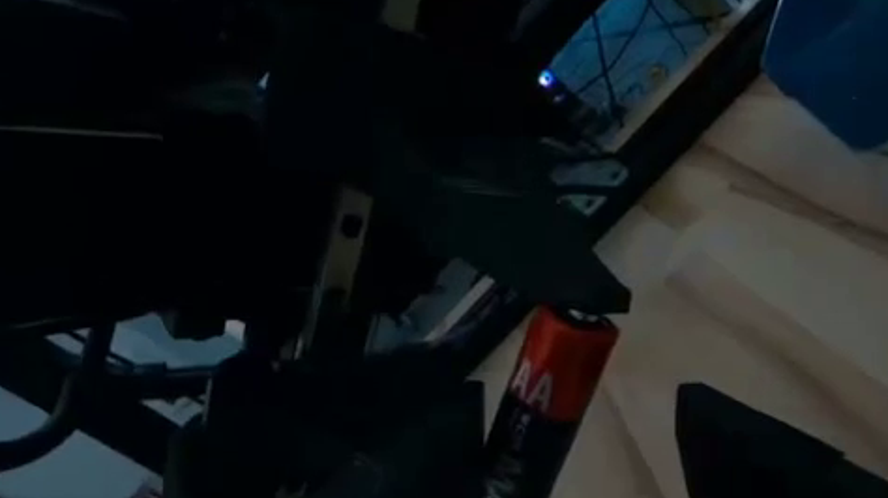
[request] How far left/right must the TCP travel to sit in line with the copper-and-black cylindrical battery? Give it in centimetres.
[reply] Left by 0.4 cm.
